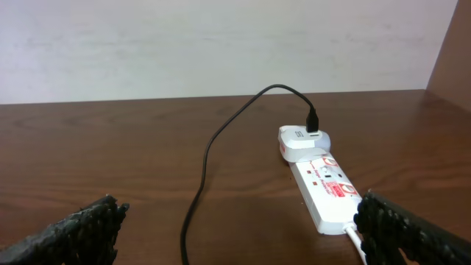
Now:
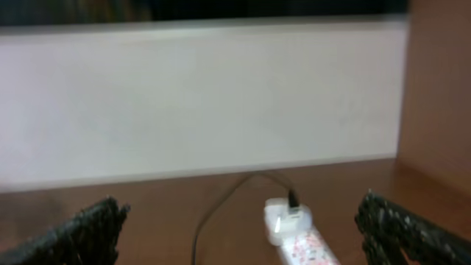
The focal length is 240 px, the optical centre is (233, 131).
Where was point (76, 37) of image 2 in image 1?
out of view
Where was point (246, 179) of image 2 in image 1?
[260, 101]
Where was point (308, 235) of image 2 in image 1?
[326, 154]
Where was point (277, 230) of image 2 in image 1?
[293, 147]
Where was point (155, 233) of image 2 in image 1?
[166, 146]
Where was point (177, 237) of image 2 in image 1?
[188, 150]
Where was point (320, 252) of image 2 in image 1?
[336, 171]
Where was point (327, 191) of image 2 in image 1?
[346, 117]
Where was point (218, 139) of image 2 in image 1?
[233, 56]
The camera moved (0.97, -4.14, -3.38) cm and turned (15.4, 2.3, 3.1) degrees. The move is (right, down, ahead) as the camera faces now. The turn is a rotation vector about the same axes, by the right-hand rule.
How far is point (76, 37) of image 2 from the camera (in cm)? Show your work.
Match in image 1: out of view, so can't triangulate
Estimated depth ≈ 53.5 cm
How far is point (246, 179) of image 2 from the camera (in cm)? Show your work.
Match in image 1: (260, 101)
Lens distortion: small
Corrected for the turn = (260, 101) rotated by (-15.4, -2.3, -3.1) degrees = (250, 165)
Shift in y = 165 - 179 = -14 px
Pixels from centre = 165 - 131 = 34 px
Depth = (focal length × move down - pixels from centre × move ahead) / shift = (240 × (-4.14) - 34 × (-3.38)) / (-14) = (-993.6 - (-114.92)) / (-14) = -878.68 / (-14) = 62.8 cm
